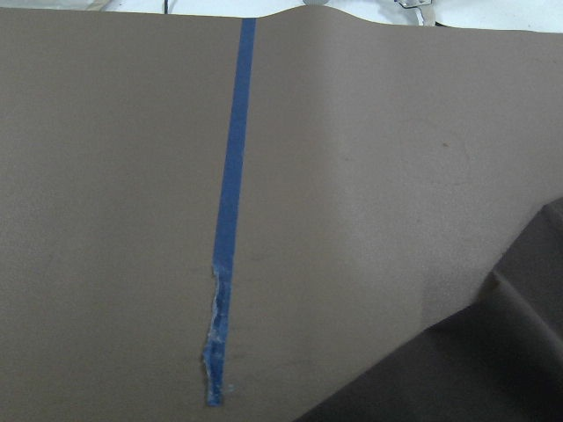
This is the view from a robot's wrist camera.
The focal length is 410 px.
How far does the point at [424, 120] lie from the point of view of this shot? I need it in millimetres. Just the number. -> 249
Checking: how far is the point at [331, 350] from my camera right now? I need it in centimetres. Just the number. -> 17.4
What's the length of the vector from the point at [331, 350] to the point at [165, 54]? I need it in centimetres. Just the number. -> 21.6
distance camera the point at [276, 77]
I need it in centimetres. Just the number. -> 26.5
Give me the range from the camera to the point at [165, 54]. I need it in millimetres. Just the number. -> 273
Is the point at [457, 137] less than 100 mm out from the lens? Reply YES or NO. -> NO
